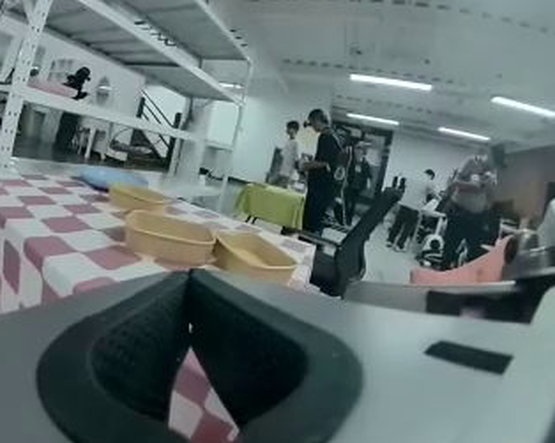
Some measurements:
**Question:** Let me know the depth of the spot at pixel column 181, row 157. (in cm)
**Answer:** The depth is 251.3 cm.

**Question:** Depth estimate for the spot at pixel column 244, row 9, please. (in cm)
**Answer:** I'd estimate 264.2 cm.

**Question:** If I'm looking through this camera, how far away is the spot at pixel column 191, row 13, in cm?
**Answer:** The camera is 134.4 cm from the spot at pixel column 191, row 13.

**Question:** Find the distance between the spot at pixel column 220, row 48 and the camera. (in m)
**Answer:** 1.949 m from the camera.

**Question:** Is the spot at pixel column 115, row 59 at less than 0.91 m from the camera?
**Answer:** No.

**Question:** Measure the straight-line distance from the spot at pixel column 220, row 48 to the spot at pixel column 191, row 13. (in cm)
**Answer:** ~61.9 cm

